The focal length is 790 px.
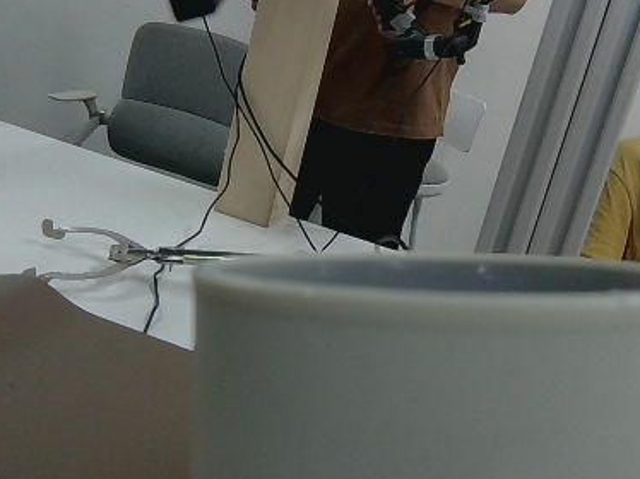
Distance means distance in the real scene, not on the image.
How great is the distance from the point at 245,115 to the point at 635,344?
3.574 ft

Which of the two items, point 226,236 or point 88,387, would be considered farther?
point 226,236

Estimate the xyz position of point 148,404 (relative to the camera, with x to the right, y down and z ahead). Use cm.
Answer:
(-11.1, 10.6, 52.9)

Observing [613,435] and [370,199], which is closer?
[613,435]

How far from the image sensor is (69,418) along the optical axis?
1.631ft

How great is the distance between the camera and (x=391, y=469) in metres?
0.123

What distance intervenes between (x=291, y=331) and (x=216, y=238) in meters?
1.012

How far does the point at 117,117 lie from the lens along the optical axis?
93.39 inches

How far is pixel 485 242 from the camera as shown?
48.8 cm

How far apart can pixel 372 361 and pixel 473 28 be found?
1.156 m

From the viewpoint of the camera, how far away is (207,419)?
5.26 inches

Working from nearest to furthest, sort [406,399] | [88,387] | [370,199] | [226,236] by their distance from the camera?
[406,399] → [88,387] → [226,236] → [370,199]

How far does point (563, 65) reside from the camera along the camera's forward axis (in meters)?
0.447

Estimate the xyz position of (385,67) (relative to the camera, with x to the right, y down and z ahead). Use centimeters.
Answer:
(12.5, -32.7, 148.3)

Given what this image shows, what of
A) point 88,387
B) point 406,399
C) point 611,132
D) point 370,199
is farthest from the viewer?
point 370,199

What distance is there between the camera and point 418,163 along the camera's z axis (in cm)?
161.2

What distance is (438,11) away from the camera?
144.6cm

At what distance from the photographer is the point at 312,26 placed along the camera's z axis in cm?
114.7

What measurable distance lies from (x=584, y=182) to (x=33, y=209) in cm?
81.1

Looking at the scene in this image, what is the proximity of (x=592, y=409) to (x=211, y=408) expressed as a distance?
0.201 ft

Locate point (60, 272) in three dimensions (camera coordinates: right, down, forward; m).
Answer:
(-0.286, 0.036, 0.897)

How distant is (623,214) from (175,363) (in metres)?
1.132
